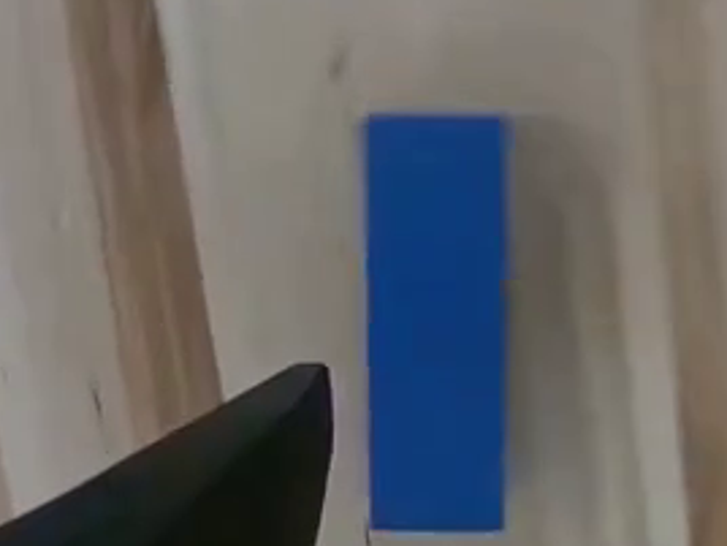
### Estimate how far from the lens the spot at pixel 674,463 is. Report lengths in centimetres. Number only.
17.0

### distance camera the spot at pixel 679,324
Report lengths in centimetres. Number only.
16.5

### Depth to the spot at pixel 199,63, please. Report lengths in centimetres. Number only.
16.6

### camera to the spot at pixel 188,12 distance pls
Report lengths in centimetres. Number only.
16.4

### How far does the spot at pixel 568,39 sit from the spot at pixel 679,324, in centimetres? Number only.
5.9

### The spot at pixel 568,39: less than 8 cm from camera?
Nope.

